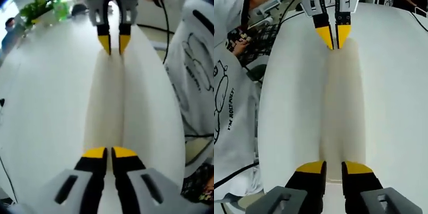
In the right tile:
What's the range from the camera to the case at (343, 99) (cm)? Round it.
It's 15cm away.
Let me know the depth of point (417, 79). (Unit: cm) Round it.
That's 16cm.
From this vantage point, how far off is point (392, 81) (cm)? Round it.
About 17cm.
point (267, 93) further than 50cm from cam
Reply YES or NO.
NO.
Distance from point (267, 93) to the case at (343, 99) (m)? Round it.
About 0.14m.
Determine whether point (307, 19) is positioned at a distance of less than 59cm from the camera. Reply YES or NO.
YES.
